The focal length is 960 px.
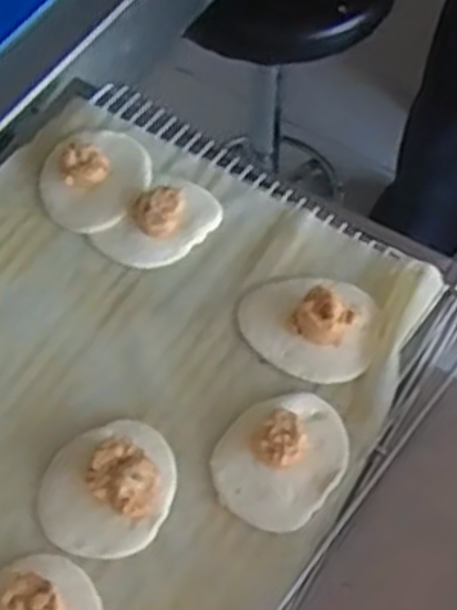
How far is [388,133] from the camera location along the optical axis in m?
1.644

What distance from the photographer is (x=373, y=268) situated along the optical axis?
78.1 centimetres

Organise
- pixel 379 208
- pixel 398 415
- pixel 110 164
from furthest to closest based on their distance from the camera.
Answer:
pixel 379 208 > pixel 110 164 > pixel 398 415

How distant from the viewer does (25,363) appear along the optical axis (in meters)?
0.736

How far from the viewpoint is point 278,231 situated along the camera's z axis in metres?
0.788

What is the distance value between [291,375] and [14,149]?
0.321 meters

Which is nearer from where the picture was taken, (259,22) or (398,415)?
(398,415)

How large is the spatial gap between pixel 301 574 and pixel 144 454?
0.137 m

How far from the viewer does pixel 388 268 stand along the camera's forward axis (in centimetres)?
77.5

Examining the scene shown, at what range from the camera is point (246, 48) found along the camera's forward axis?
113.7 centimetres

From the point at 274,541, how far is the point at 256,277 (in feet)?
0.716

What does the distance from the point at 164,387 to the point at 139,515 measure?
108mm

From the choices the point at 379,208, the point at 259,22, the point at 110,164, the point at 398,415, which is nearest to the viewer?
the point at 398,415

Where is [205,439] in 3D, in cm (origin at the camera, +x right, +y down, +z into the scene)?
(-1.7, 9.9, 69.7)

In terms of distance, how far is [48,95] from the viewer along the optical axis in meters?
0.870

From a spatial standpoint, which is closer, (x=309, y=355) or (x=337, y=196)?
(x=309, y=355)

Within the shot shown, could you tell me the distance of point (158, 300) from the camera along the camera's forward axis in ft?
2.504

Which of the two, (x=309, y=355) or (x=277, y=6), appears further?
(x=277, y=6)

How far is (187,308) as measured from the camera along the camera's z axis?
75.7 centimetres

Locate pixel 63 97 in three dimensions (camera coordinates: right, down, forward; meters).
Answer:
(-0.149, -0.187, 0.874)

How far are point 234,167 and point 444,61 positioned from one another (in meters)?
0.525

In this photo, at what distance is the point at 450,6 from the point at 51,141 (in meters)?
0.617

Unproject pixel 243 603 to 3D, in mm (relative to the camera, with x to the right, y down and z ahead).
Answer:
(10, 202, 642)
